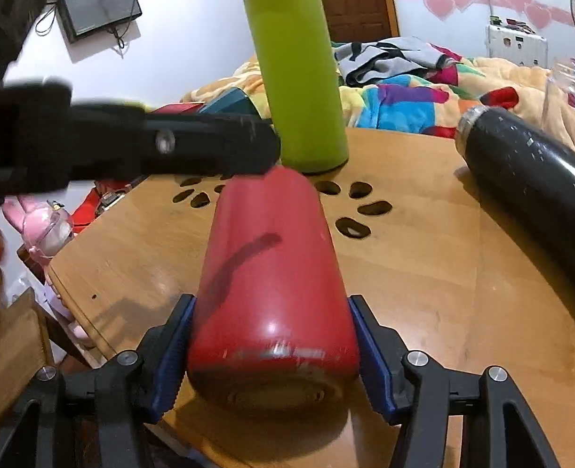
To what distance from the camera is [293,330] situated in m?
0.08

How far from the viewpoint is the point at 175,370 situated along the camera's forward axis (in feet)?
0.26

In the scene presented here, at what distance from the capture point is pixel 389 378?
0.07m

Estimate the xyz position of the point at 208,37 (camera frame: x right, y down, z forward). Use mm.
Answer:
(-475, -1228, 1473)

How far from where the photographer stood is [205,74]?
154.8cm

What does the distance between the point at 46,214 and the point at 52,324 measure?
275 mm

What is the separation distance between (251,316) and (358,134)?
27.8 centimetres

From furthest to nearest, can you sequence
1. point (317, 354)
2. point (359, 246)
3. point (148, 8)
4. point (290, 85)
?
point (148, 8) → point (290, 85) → point (359, 246) → point (317, 354)

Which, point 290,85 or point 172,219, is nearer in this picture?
point 290,85

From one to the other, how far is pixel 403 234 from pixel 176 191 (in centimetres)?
22.2

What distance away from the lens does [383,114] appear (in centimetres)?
46.3

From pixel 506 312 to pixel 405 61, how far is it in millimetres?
701

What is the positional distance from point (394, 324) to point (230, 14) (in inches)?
84.68

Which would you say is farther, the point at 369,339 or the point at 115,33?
the point at 115,33

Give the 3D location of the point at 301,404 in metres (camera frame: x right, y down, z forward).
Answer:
(0.006, 0.063, 0.095)

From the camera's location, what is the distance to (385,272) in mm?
158

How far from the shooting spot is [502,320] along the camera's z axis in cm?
11.7

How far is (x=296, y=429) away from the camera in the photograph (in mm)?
102

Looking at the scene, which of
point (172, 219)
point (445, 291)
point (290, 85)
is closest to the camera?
point (445, 291)

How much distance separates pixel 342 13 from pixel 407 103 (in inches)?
96.89

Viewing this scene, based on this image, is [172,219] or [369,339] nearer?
[369,339]

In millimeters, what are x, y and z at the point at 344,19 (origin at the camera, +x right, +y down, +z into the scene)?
(568, -1977, 2137)

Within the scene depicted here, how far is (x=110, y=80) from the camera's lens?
105.4cm
